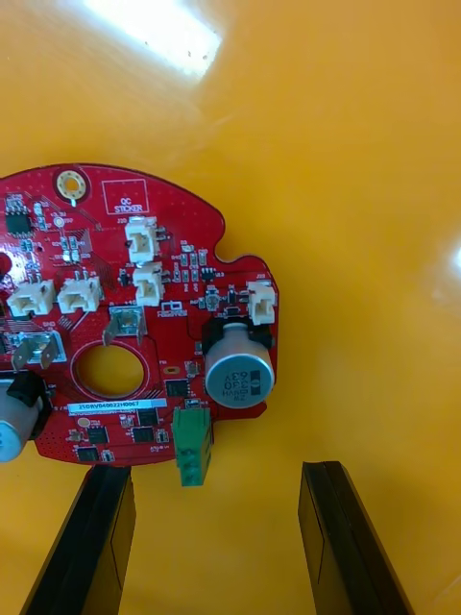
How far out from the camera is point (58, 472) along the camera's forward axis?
0.122 meters

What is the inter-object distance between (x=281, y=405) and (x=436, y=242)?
65 mm

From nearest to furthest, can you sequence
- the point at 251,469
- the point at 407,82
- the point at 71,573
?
the point at 71,573
the point at 407,82
the point at 251,469

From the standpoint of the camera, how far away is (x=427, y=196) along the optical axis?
0.099m

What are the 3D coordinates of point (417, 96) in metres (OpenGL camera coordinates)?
(0.048, 0.050, -0.092)

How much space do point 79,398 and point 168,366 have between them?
0.028 meters

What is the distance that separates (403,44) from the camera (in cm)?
8.9

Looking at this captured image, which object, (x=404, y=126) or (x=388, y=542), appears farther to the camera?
(x=388, y=542)

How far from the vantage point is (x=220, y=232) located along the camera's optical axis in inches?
3.41

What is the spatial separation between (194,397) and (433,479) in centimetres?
9.0

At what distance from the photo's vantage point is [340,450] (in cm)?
12.3

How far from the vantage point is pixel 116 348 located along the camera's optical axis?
104mm

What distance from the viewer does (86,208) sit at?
8.2cm

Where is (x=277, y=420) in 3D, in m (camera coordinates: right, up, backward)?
(0.018, -0.038, -0.119)

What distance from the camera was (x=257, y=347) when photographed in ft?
0.285

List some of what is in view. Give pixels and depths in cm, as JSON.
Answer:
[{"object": "red circuit board", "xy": [126, 317], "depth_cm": 9.3}]

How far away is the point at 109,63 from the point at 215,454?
113mm

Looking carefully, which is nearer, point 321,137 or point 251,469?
point 321,137
